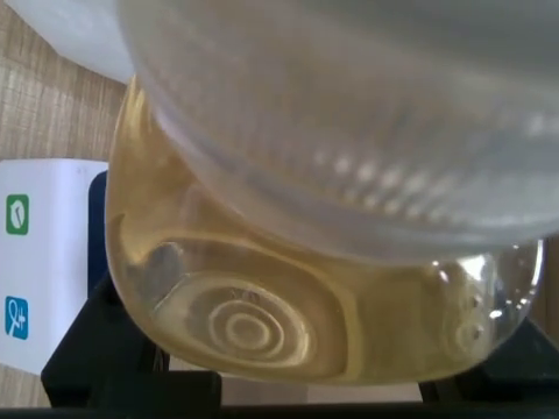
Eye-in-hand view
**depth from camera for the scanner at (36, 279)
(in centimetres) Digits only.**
14.6

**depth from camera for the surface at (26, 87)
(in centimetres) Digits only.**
17.6

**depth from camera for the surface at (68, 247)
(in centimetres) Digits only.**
14.4

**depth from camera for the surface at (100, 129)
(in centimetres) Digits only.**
21.4

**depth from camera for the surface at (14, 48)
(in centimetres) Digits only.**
17.1

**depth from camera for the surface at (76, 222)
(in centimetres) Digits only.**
14.5

